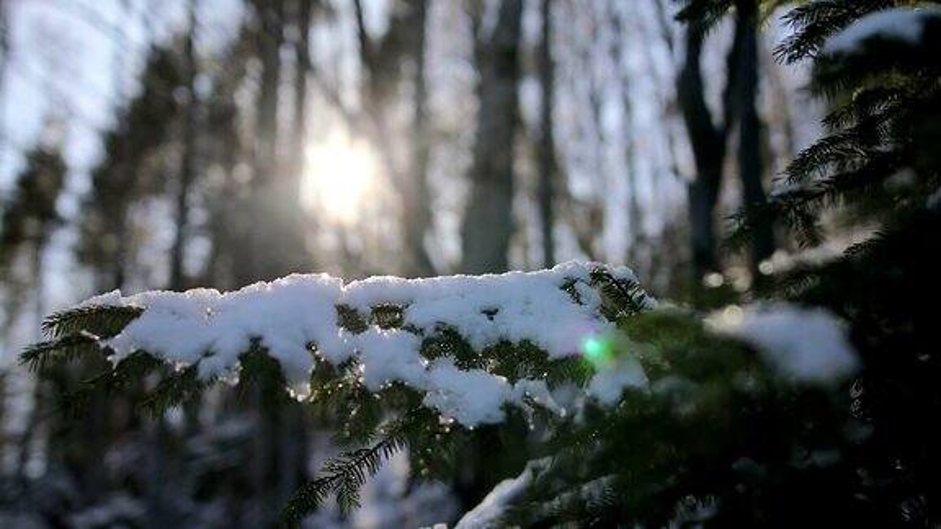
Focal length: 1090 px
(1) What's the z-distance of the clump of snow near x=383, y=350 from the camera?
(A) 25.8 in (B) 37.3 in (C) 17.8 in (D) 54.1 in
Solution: A
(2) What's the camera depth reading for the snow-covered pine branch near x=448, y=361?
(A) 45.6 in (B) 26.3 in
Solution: B
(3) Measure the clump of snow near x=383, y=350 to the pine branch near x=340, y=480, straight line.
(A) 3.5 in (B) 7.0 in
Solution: A
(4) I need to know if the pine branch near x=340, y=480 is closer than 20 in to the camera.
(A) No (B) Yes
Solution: A
